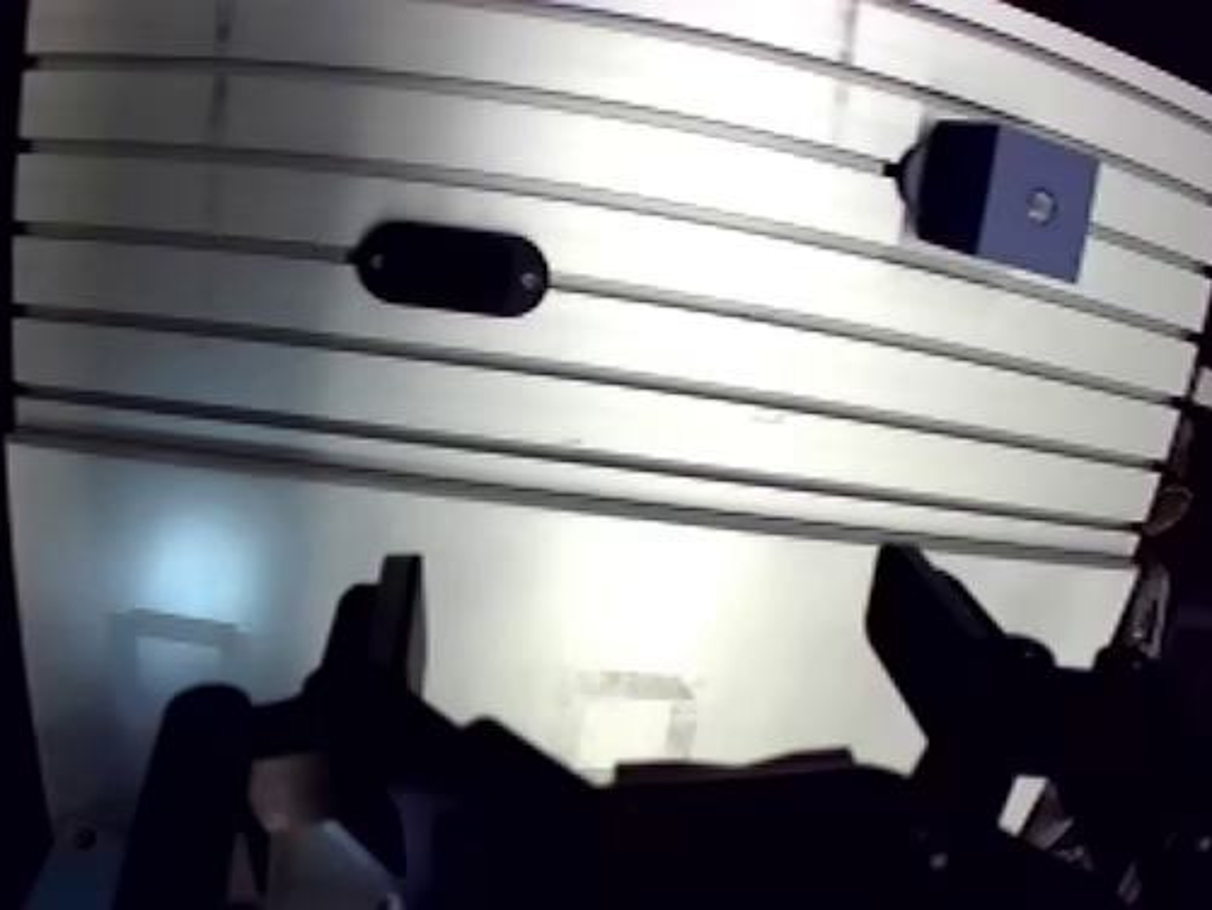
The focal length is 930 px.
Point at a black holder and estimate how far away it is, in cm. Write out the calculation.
Pixel: (456, 265)
Endpoints: (347, 256), (551, 280)
Apparent size = √((551 - 347)² + (280 - 256)²) = 205 px
True size ≈ 11.2 cm
Distance from the camera = focal length × true size / apparent size = 930 × 11.2 / 205 = 50.8 cm
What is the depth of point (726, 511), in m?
0.56
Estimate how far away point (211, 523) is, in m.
0.54
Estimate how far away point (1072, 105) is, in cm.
46.9
